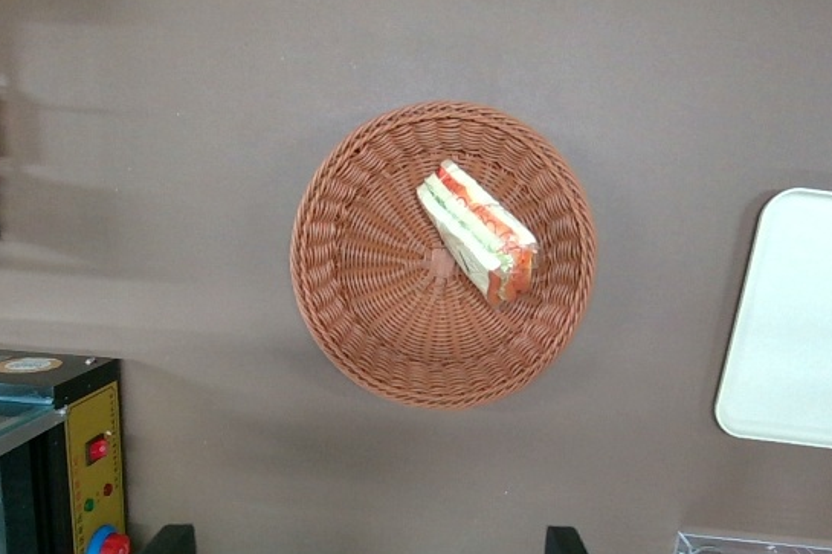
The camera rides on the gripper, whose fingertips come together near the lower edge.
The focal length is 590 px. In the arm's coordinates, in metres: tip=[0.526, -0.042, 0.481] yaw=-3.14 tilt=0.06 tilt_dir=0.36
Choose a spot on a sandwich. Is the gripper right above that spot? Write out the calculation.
Sandwich: at (478, 232)
Going straight down, the gripper lands at: (429, 312)
Offset right in the image ≈ 0.046 m
Offset up in the image ≈ 0.083 m
Image right, in the arm's axes = (cos(yaw), sin(yaw)) = (cos(-3.14), sin(-3.14)) = (-1.000, -0.002)
Image up, in the arm's axes = (-sin(yaw), cos(yaw)) = (0.002, -1.000)
Move = offset right × image right + offset up × image up = 0.046 × (-1.000, -0.002) + 0.083 × (0.002, -1.000) = (-0.046, -0.083) m
New position = tip + move = (0.526, -0.042) + (-0.046, -0.083) = (0.480, -0.125) m
Length of the move = √((-0.046)² + (-0.083)²) = 0.095 m
Lined up (within 0.02 m)? 0.095 ≥ 0.02, so no
